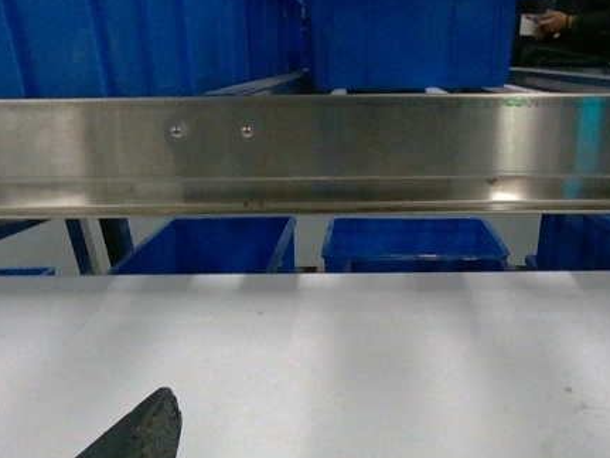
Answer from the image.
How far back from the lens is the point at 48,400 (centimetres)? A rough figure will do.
43cm
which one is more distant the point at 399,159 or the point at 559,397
The point at 399,159
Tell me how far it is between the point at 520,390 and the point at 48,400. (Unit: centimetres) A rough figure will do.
34cm
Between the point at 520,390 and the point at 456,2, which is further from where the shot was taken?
The point at 456,2
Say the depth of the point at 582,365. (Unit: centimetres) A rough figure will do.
42cm
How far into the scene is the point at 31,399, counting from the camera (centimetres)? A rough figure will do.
43cm
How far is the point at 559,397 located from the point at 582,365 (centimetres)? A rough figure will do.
5cm
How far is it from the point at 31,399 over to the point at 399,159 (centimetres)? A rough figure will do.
33cm
